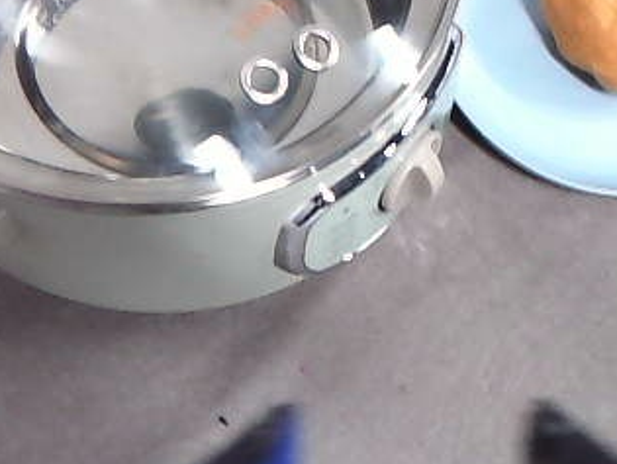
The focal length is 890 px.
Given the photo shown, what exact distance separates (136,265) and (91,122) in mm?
101

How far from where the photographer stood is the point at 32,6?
0.431m

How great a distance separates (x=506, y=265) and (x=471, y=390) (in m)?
0.068

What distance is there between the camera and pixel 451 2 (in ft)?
1.119

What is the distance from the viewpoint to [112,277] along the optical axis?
1.175ft

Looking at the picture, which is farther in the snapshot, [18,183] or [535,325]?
[535,325]

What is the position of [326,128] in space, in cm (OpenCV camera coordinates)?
(0.6, -3.8, 32.3)

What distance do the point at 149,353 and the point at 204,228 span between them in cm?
13.1

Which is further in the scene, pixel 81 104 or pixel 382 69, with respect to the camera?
pixel 81 104

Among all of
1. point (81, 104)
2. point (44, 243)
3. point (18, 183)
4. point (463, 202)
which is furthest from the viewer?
point (463, 202)

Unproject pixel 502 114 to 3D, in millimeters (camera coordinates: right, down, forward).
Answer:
(103, -63, 468)

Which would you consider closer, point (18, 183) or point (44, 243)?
point (18, 183)

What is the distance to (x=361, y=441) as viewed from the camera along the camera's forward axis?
16.32 inches

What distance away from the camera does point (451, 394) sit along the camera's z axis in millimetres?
423

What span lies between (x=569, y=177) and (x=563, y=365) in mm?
100

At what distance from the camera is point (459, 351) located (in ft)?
1.411

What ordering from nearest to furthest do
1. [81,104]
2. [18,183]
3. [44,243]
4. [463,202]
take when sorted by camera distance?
[18,183] → [44,243] → [81,104] → [463,202]

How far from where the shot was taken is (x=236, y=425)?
0.417 metres

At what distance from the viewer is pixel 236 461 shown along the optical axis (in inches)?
4.37

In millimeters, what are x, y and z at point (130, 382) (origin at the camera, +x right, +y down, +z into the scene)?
(-82, 70, 425)

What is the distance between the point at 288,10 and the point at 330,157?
0.471ft

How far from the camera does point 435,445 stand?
1.359 feet

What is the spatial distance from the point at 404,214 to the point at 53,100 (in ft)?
0.570
